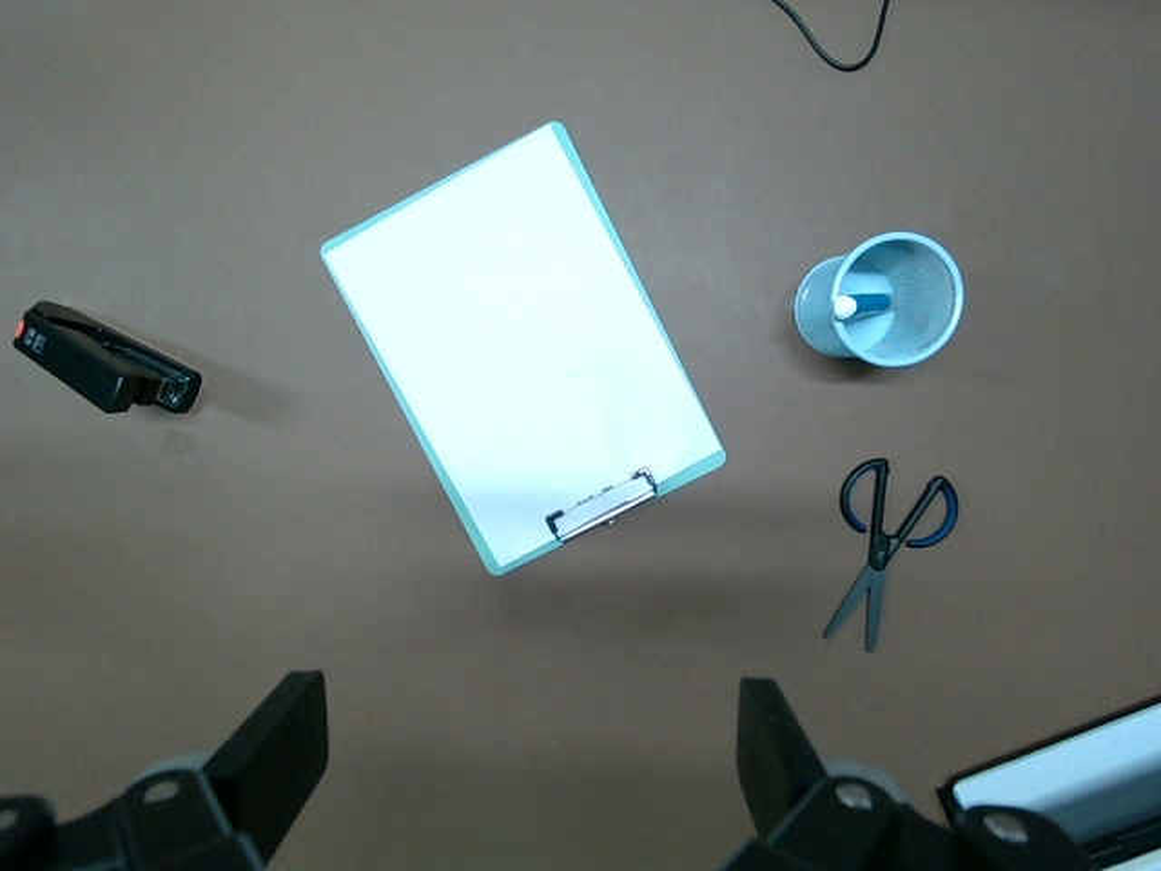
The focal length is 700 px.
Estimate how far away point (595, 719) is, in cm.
60.8
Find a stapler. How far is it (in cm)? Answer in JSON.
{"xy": [118, 372], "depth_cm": 49.7}
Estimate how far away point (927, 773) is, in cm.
60.5
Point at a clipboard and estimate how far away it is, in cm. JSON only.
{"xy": [494, 291], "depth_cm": 57.1}
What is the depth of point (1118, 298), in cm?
56.1
